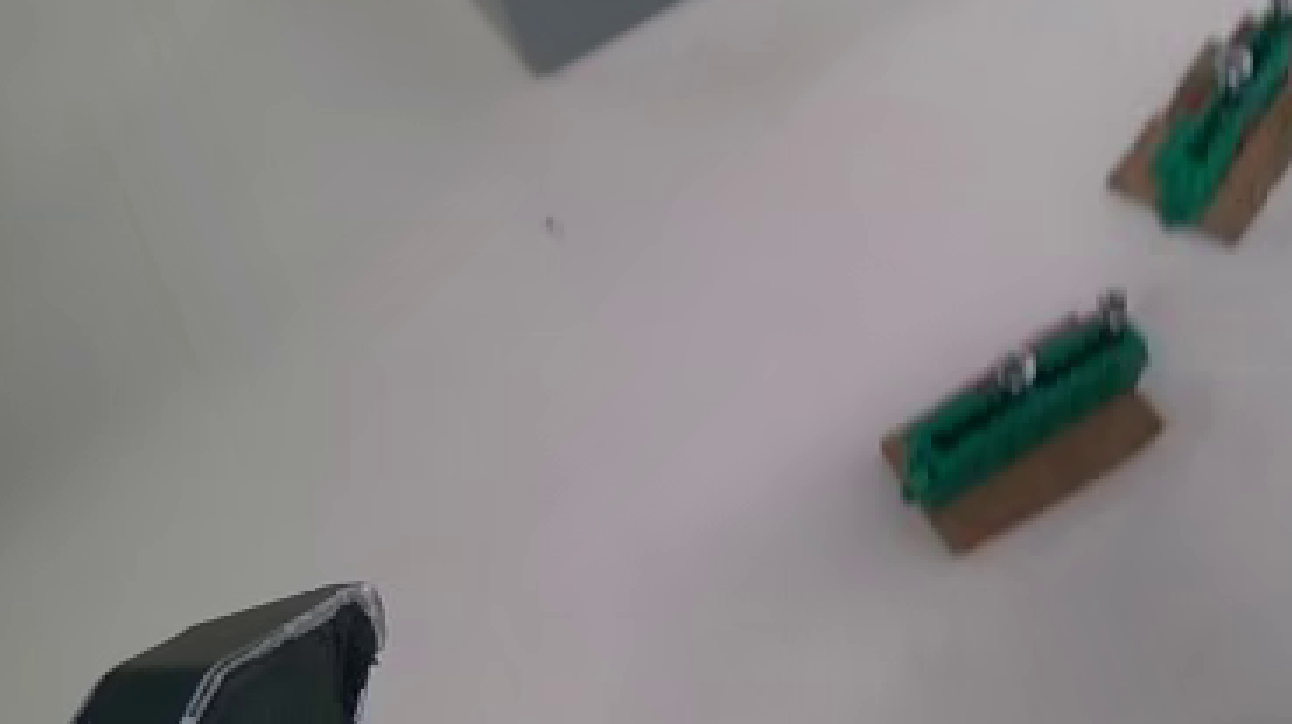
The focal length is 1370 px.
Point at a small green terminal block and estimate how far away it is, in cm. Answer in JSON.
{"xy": [1094, 358], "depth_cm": 23.3}
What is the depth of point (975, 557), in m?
0.238
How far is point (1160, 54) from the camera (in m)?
0.278
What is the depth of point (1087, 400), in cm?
23.5
